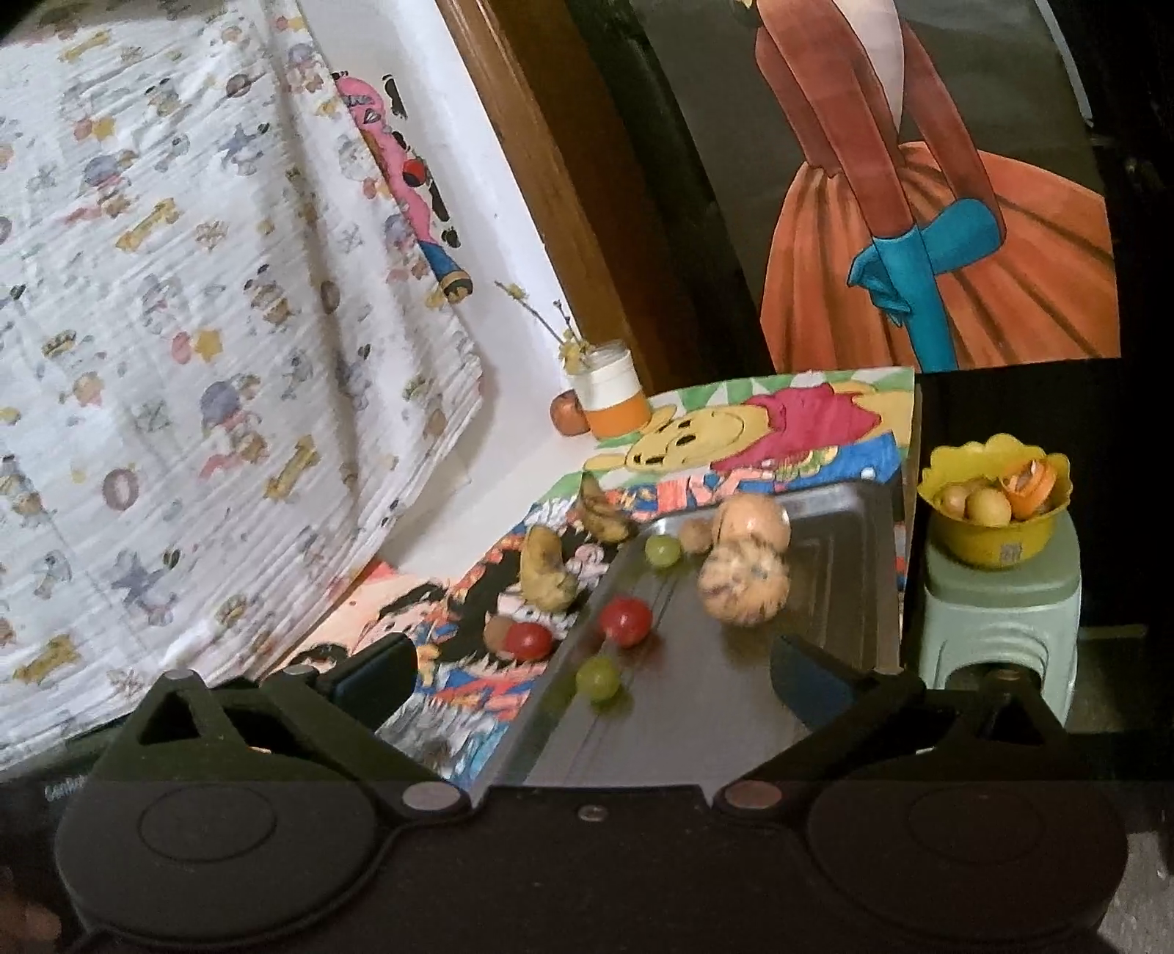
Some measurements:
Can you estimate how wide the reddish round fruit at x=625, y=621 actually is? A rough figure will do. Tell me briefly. Best guess: 3 centimetres.
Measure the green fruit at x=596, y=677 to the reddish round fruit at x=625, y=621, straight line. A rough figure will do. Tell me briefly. About 4 centimetres, straight-line.
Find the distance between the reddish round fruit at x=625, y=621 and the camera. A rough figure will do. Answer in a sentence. It's roughly 33 centimetres from the lens.
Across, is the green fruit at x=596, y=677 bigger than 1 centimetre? Yes.
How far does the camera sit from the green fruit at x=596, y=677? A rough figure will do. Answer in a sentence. It's roughly 30 centimetres from the lens.
